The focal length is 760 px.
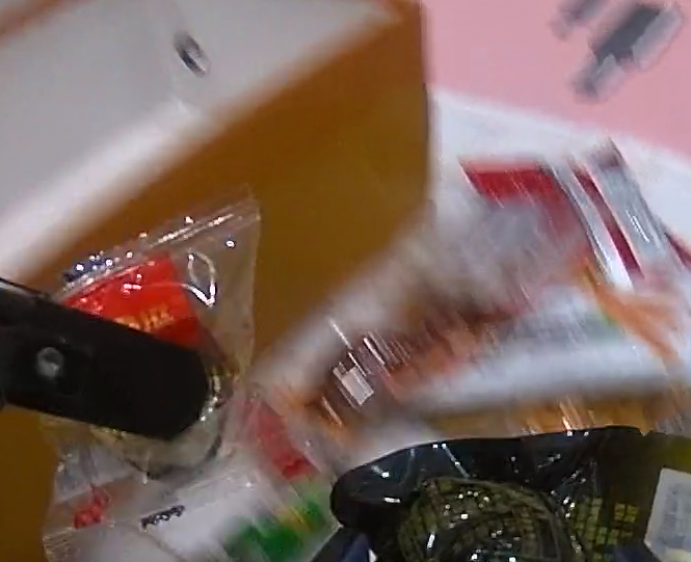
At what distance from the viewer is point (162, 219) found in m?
0.256

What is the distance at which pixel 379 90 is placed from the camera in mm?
319

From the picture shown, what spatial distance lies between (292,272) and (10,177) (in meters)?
0.210

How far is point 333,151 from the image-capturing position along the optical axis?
0.312 m

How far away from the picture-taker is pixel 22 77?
40.2cm

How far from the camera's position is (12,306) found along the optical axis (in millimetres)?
104

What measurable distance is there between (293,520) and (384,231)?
154 mm

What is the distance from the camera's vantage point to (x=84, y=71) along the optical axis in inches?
17.08

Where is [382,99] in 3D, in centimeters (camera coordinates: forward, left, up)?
(32.2, -1.4, 7.6)

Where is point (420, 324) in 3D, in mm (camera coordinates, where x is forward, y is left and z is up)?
(306, -29, -17)

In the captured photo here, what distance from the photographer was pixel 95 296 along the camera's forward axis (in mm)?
155

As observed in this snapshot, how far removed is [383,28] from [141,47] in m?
0.210

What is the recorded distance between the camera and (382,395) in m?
0.285

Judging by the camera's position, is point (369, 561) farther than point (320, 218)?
No

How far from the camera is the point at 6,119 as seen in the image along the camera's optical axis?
406 millimetres

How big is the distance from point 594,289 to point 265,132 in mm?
136

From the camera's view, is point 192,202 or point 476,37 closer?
point 192,202

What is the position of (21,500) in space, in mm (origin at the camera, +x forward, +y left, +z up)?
(249, 116, -72)

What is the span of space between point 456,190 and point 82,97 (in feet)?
0.750

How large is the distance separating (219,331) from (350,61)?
0.560ft

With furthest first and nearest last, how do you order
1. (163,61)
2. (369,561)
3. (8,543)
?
(163,61), (8,543), (369,561)

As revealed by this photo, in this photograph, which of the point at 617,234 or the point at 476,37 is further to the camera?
the point at 476,37

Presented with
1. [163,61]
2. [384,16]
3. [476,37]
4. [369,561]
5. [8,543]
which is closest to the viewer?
[369,561]
